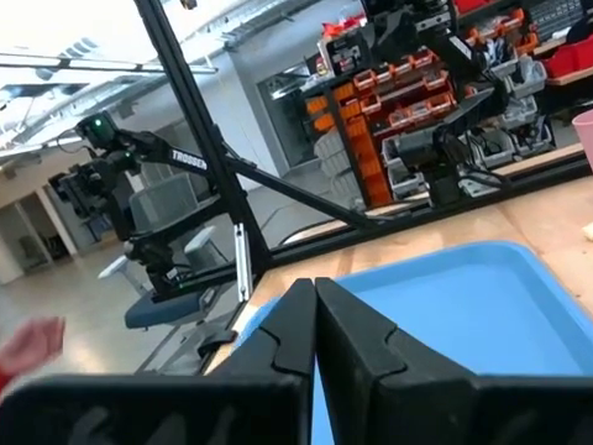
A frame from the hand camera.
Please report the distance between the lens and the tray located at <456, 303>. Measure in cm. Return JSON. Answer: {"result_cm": 44}
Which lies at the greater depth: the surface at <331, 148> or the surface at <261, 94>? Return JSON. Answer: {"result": "surface at <261, 94>"}
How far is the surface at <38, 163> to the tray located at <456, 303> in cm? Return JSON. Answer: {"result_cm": 585}
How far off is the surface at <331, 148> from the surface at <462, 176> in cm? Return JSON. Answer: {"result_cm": 213}
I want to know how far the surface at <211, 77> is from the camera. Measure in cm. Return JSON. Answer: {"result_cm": 523}
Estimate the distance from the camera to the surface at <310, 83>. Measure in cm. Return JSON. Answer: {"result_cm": 273}
